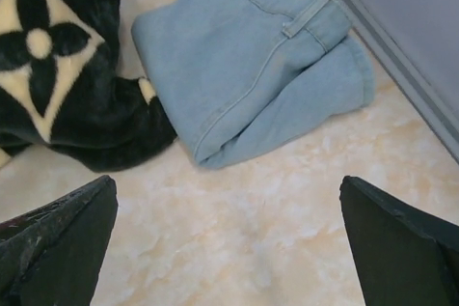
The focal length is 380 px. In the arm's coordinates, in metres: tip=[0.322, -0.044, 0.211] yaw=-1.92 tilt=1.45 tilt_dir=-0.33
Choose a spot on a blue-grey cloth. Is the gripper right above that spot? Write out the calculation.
Blue-grey cloth: at (252, 60)
Going straight down, the gripper lands at: (263, 285)
Offset right in the image ≈ -0.002 m
Offset up in the image ≈ 0.209 m
Image right, in the arm's axes = (cos(yaw), sin(yaw)) = (cos(-1.92), sin(-1.92)) = (-0.342, -0.940)
Image up, in the arm's axes = (-sin(yaw), cos(yaw)) = (0.940, -0.342)
Move = offset right × image right + offset up × image up = -0.002 × (-0.342, -0.940) + 0.209 × (0.940, -0.342) = (0.197, -0.070) m
New position = tip + move = (0.322, -0.044) + (0.197, -0.070) = (0.519, -0.114) m
Length of the move = √(0.197² + (-0.070)²) = 0.209 m
Lined up (within 0.02 m)? 0.209 ≥ 0.02, so no
